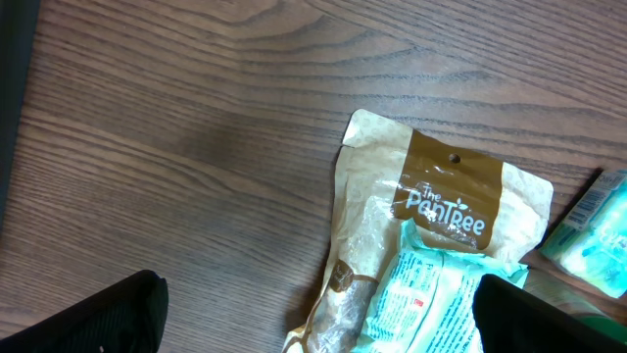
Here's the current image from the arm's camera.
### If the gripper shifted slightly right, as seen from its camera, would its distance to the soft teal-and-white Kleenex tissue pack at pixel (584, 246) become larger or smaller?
smaller

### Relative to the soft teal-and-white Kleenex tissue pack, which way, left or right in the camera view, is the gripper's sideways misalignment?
left

